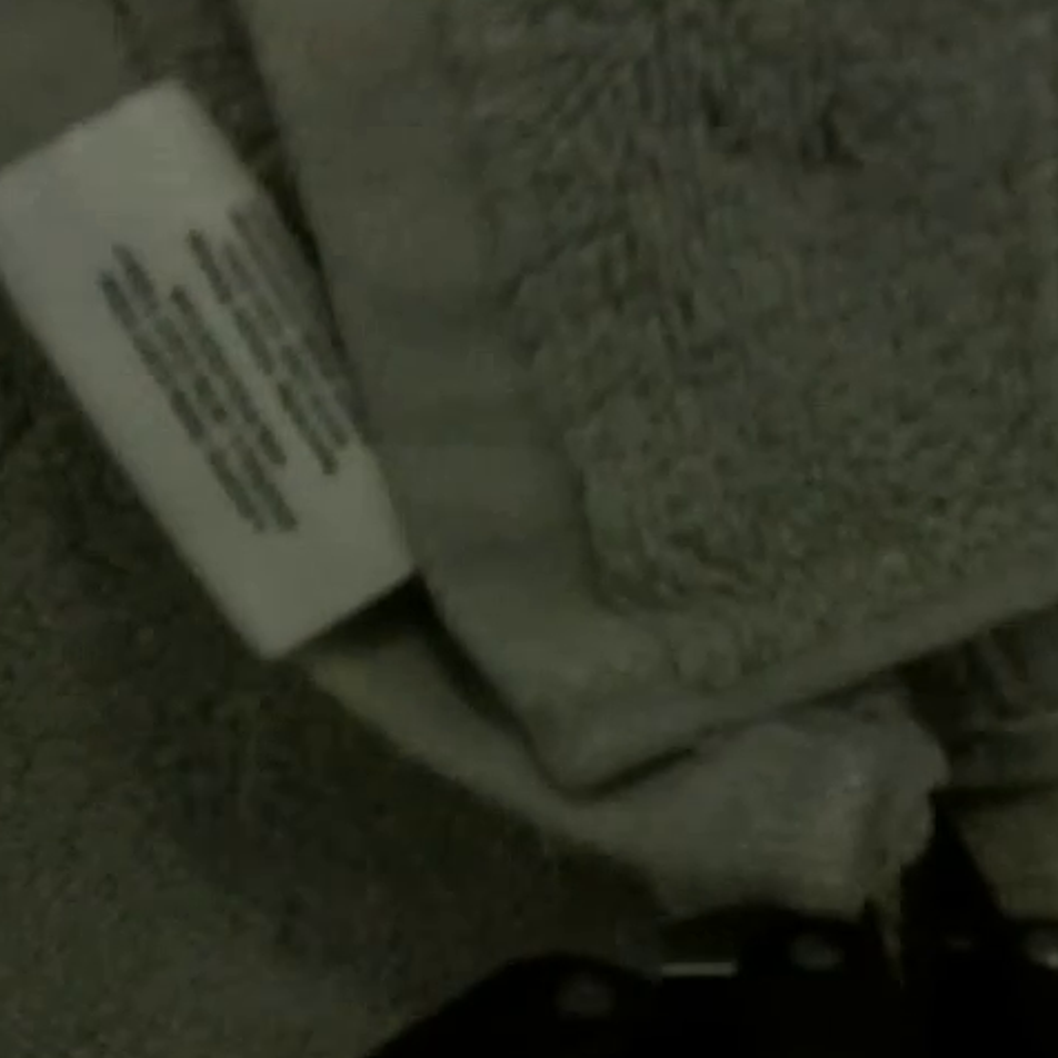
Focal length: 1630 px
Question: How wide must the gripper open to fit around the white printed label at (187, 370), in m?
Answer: Probably around 0.023m.

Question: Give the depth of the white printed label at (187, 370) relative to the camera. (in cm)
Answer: Looks like 14.8cm.

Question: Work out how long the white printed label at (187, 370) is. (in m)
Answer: About 0.050m.

